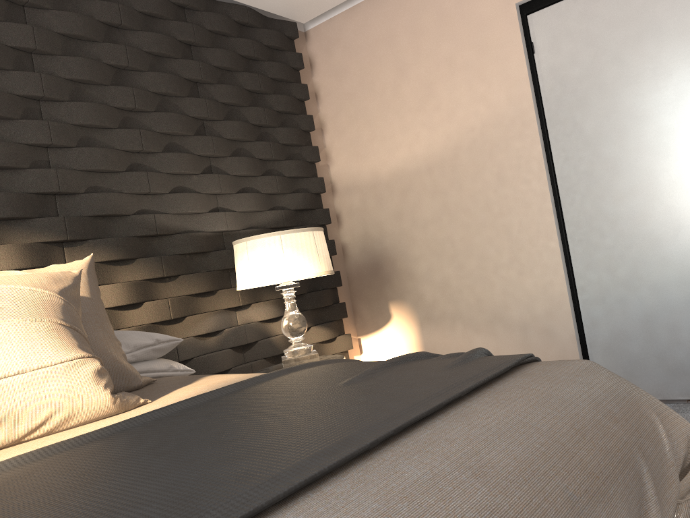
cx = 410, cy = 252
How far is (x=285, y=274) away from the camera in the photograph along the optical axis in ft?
8.62

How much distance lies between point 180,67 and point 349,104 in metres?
1.09

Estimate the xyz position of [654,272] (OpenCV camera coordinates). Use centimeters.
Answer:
(117, 9, 284)

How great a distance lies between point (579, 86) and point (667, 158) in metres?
0.56

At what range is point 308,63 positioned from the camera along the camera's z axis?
12.9ft

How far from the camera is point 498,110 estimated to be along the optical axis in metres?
3.18

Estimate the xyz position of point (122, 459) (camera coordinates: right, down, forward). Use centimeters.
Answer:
(-45, 32, 92)

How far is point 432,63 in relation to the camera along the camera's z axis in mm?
3388

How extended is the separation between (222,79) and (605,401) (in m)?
2.80

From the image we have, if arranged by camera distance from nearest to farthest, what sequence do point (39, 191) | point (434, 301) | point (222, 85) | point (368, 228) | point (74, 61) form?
point (39, 191) → point (74, 61) → point (222, 85) → point (434, 301) → point (368, 228)

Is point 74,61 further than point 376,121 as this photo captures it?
No

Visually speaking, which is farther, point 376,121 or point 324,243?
point 376,121

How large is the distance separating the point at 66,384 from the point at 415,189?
2438 mm

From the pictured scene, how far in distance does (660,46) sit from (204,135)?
2.26 metres

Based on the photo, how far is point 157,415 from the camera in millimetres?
1207

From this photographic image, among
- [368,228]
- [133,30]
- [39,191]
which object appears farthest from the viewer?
[368,228]

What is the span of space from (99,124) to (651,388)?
283 centimetres

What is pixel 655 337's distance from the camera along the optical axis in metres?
2.86

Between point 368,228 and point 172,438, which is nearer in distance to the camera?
point 172,438

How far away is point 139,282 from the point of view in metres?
2.65

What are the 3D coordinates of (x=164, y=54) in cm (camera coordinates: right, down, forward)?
(-122, -98, 295)

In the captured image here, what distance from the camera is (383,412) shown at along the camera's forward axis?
0.99 meters

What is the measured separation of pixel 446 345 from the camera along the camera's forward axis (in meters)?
3.50
